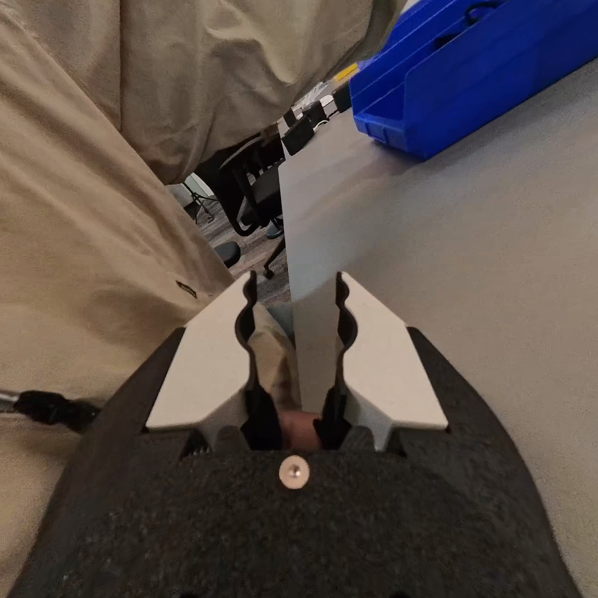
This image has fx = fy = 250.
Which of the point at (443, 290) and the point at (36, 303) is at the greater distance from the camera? The point at (443, 290).
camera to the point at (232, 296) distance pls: 109 mm.
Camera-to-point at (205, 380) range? 73 mm.
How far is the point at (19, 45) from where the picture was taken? 161 mm.
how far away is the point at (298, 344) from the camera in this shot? 235 mm.
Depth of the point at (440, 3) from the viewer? 629 mm.
